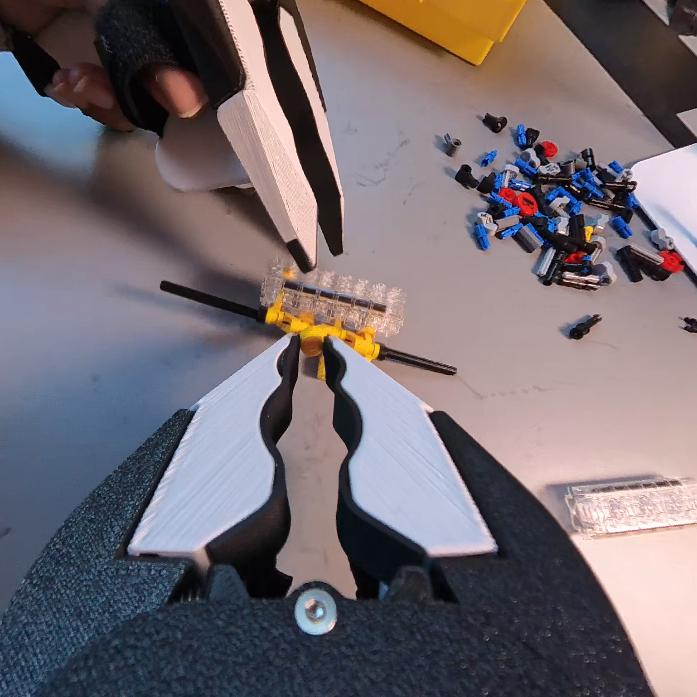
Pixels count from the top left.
Input: Could you figure out which of the spot at pixel x=562, y=185 and the spot at pixel x=606, y=684 is farther away?
Options: the spot at pixel x=606, y=684 | the spot at pixel x=562, y=185
Output: the spot at pixel x=562, y=185
Input: Could you figure out which of the spot at pixel x=337, y=579 and the spot at pixel x=601, y=186 is farther away?
Options: the spot at pixel x=601, y=186 | the spot at pixel x=337, y=579
Output: the spot at pixel x=601, y=186
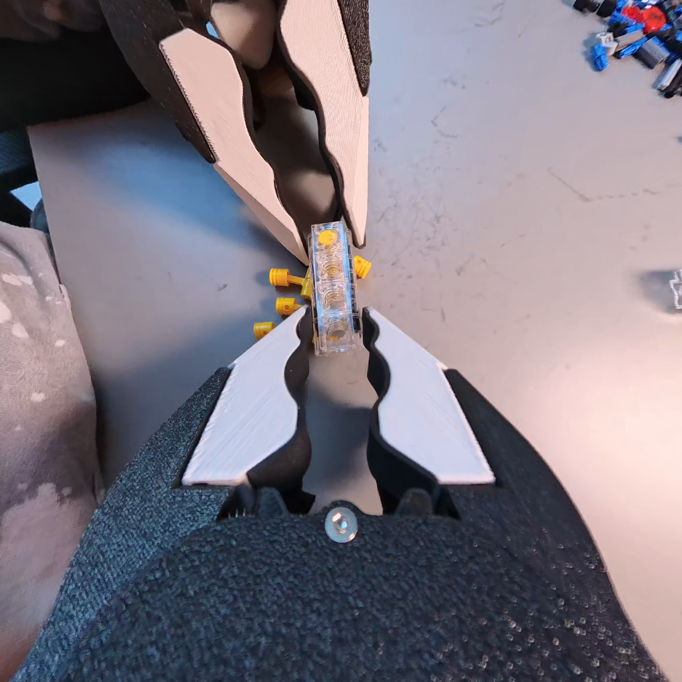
Input: Could you figure out which of the spot at pixel x=260, y=153 and the spot at pixel x=651, y=71 is farther away?
Options: the spot at pixel x=651, y=71 | the spot at pixel x=260, y=153
Output: the spot at pixel x=651, y=71
Input: Could you figure out which of the spot at pixel x=309, y=649 and the spot at pixel x=338, y=123 is farther away?
Options: the spot at pixel x=338, y=123 | the spot at pixel x=309, y=649
Output: the spot at pixel x=338, y=123
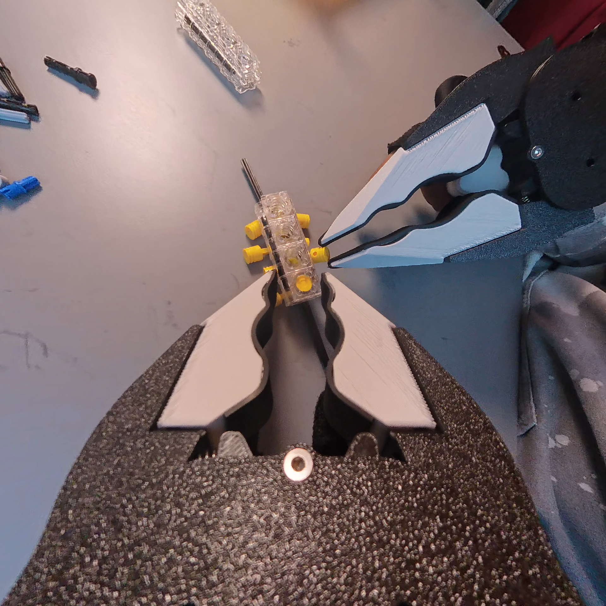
Input: Could you figure out which of the spot at pixel x=265, y=237 and the spot at pixel x=460, y=563 is farther away?
Options: the spot at pixel x=265, y=237 | the spot at pixel x=460, y=563
Output: the spot at pixel x=265, y=237
Input: Could you figure out which of the spot at pixel x=399, y=90 and the spot at pixel x=510, y=389 is farther away?
Options: the spot at pixel x=510, y=389 | the spot at pixel x=399, y=90
Output: the spot at pixel x=399, y=90
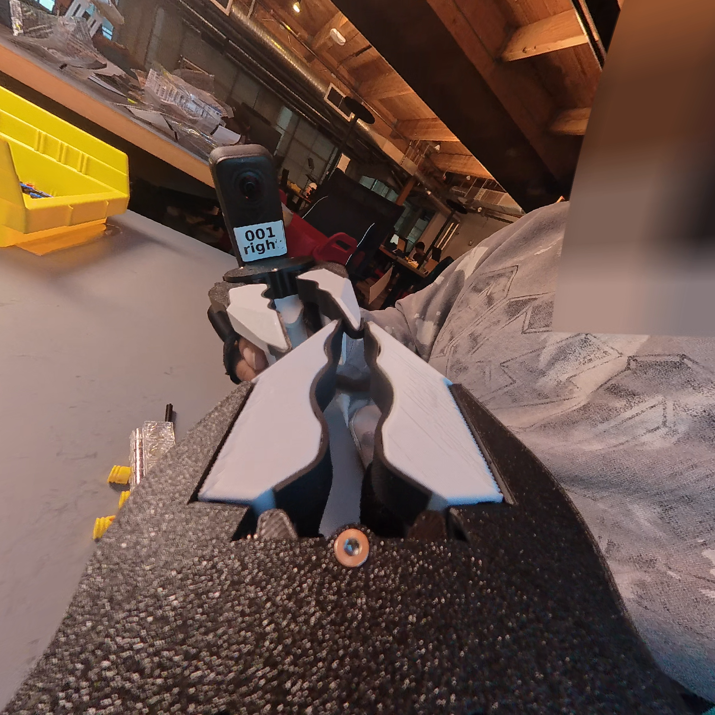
Input: Could you figure out which of the spot at pixel x=408, y=447 and the spot at pixel x=121, y=366 is farther away?
Options: the spot at pixel x=121, y=366 | the spot at pixel x=408, y=447
Output: the spot at pixel x=121, y=366
Input: Could you figure out which of the spot at pixel x=696, y=395 and the spot at pixel x=540, y=38 is farther away?
Options: the spot at pixel x=540, y=38 | the spot at pixel x=696, y=395
Output: the spot at pixel x=540, y=38
